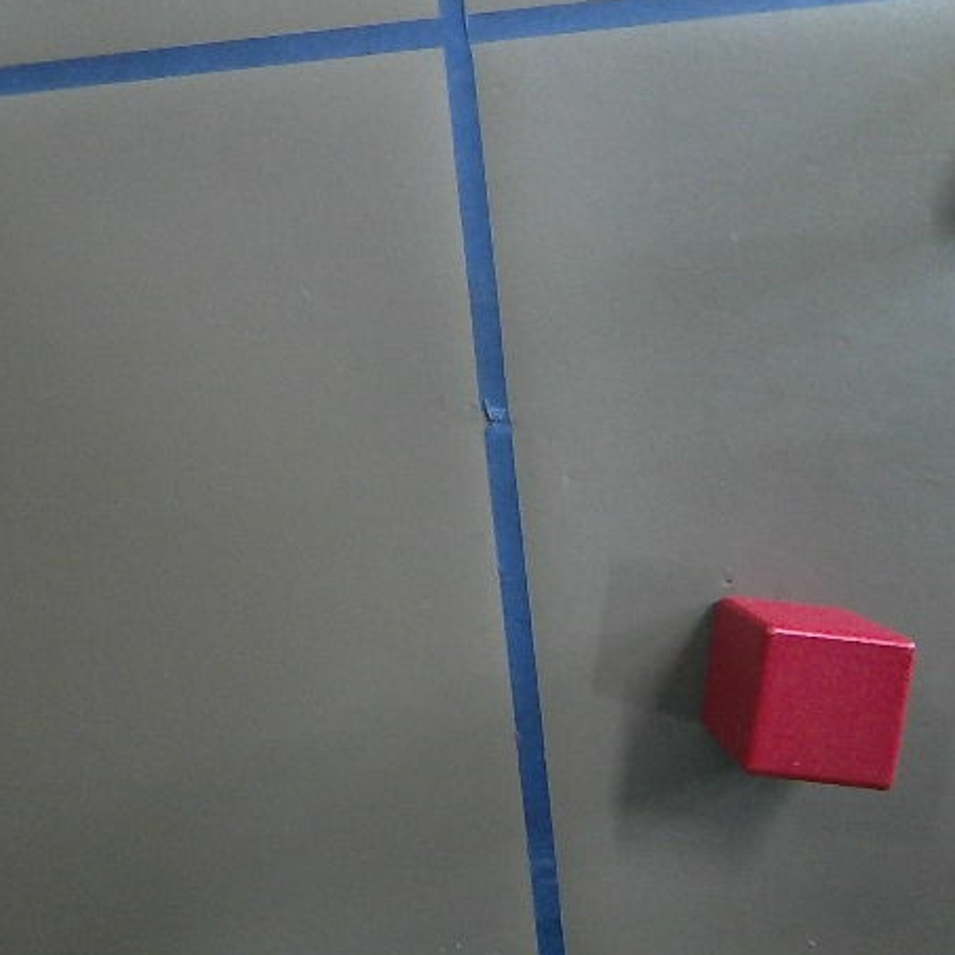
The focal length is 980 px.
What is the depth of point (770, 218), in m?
0.34
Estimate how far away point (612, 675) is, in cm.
35.6
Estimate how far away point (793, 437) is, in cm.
35.1
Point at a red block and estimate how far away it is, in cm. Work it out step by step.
Position in the image: (808, 679)
Edge pixels: (708, 678), (904, 706)
Apparent size = sqrt((904 - 708)^2 + (706 - 678)^2) = 198 px
Physical size ≈ 6.3 cm
Depth = focal length * physical size / apparent size = 980 * 6.3 / 198 = 31.2 cm
